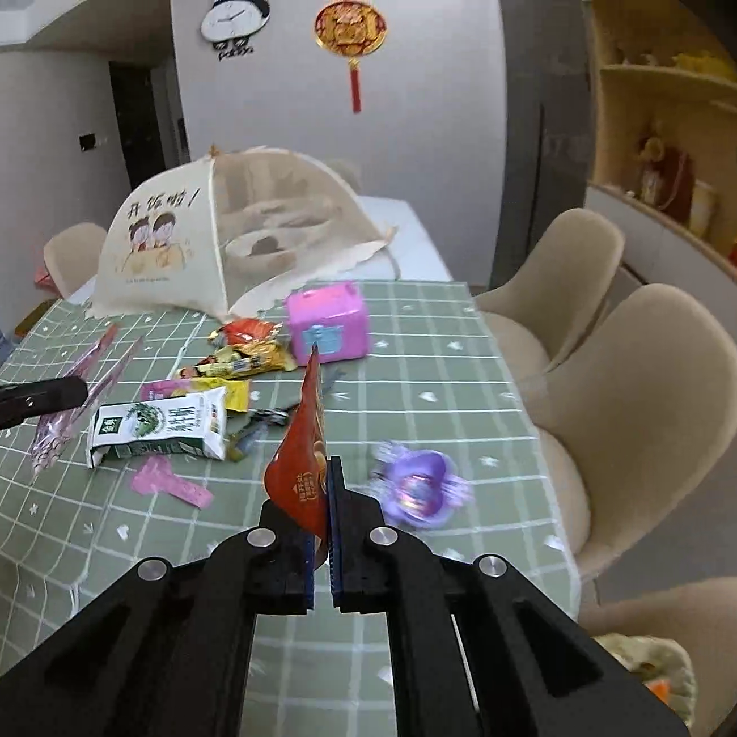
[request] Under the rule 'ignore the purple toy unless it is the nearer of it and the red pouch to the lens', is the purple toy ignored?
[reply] yes
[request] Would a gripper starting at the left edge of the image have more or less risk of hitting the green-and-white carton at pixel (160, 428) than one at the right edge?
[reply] more
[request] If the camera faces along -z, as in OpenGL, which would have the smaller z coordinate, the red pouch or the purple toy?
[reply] the purple toy
